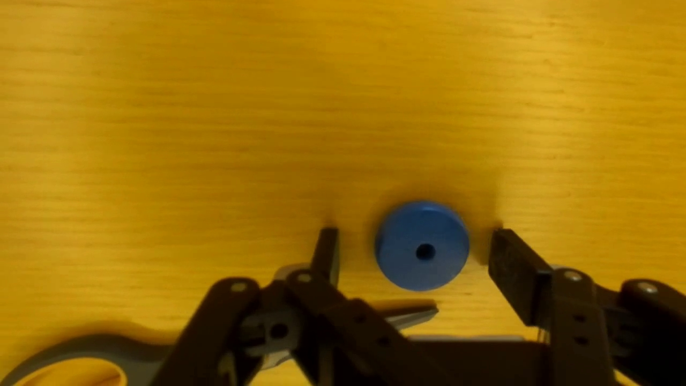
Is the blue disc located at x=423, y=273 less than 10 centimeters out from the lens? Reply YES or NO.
NO
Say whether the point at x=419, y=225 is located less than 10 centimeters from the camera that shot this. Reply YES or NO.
NO
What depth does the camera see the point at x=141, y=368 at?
Approx. 16.5 centimeters
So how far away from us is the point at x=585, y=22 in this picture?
Approx. 14.0 centimeters
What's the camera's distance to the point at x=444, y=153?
Approx. 15.3 centimeters
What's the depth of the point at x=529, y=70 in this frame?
Approx. 14.4 centimeters
